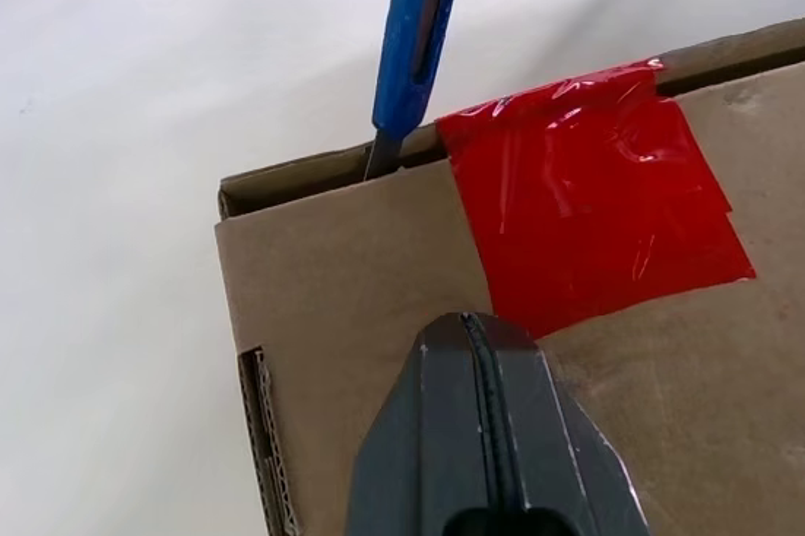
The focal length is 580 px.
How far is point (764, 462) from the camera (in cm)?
9.1
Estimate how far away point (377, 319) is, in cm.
10.2
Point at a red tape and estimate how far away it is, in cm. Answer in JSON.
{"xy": [595, 200], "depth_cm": 10.4}
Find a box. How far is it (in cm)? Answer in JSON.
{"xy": [741, 395], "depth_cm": 9.4}
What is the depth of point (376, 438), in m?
0.067
